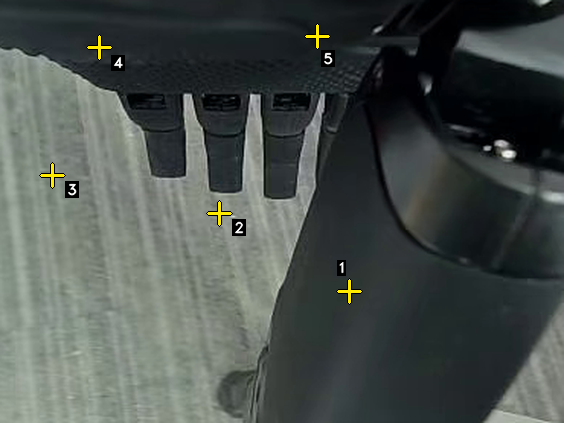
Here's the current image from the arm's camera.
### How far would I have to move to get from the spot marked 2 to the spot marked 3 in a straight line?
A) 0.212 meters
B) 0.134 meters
A) 0.212 meters

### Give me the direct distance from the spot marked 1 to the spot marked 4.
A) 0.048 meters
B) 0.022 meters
A) 0.048 meters

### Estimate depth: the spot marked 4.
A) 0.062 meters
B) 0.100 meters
A) 0.062 meters

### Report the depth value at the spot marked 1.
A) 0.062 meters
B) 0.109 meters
A) 0.062 meters

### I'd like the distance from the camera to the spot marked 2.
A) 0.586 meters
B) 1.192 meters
A) 0.586 meters

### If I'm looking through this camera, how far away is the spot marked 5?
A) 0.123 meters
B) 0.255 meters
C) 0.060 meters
C) 0.060 meters

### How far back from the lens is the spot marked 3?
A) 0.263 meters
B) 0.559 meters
B) 0.559 meters

